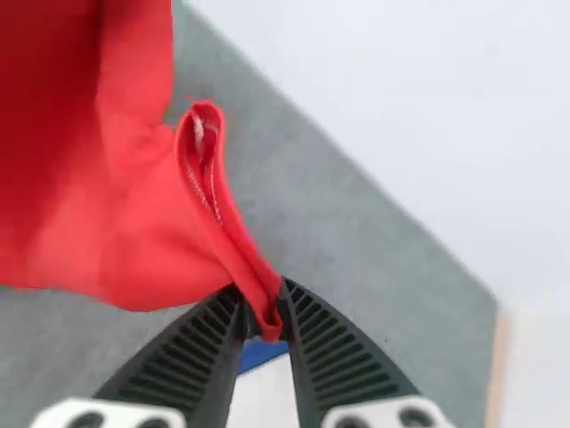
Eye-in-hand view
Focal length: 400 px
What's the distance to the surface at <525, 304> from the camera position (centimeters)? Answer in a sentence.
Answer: In this image, the depth of the surface at <525, 304> is roughly 52.6cm.
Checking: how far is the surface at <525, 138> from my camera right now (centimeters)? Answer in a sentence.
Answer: The surface at <525, 138> lies at roughly 41.8cm from the camera.
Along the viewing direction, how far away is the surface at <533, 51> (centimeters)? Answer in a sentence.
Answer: The range from the camera to the surface at <533, 51> is 36.7cm.
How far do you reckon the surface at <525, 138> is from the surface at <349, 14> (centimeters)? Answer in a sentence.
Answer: The direct distance between the surface at <525, 138> and the surface at <349, 14> works out to 22.1cm.
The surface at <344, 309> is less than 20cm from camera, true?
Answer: no
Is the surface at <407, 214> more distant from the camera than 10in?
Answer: yes
